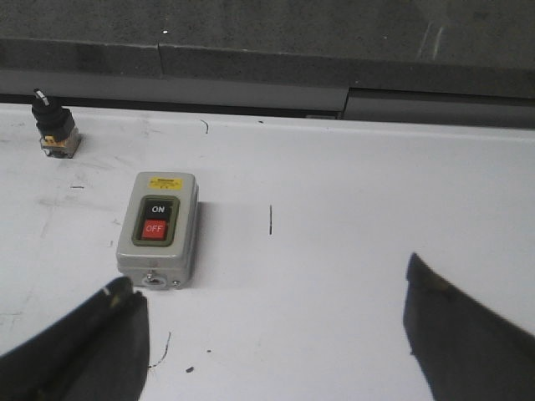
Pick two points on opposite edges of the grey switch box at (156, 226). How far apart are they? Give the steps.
True span ~ 10.6 cm
Edge pixels: (152, 288), (161, 172)
Span in the image = sqrt((161 - 152)**2 + (288 - 172)**2) = 116 px
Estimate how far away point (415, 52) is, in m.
0.48
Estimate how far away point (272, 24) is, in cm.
49.9
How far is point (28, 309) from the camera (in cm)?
35.0
